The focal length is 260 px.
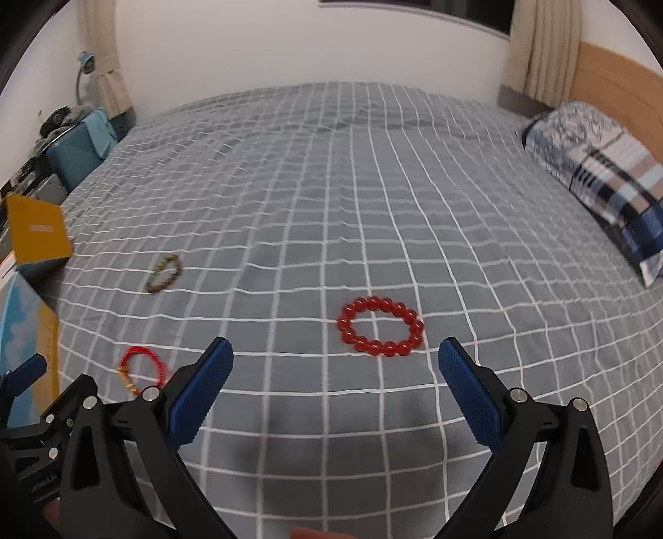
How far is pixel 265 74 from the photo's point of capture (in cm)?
77.9

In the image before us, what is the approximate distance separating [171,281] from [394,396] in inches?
11.12

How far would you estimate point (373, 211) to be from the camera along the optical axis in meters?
0.374

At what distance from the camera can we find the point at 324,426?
17.8cm

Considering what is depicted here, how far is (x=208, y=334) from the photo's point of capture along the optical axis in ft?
0.739

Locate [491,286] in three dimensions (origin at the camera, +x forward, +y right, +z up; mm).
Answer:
(264, 180, -19)

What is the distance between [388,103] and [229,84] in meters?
0.673

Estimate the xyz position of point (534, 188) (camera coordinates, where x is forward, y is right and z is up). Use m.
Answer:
(0.463, 0.475, 0.198)

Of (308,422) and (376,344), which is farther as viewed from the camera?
(376,344)

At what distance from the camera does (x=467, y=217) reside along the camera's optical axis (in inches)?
14.23

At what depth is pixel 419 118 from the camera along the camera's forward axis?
0.659 metres

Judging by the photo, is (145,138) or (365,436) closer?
(365,436)

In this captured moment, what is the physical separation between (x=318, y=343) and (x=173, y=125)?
3.293ft

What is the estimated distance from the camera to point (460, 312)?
0.798 ft

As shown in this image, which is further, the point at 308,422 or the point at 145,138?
the point at 145,138

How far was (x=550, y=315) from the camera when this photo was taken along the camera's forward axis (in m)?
0.224

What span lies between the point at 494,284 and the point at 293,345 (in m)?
0.237
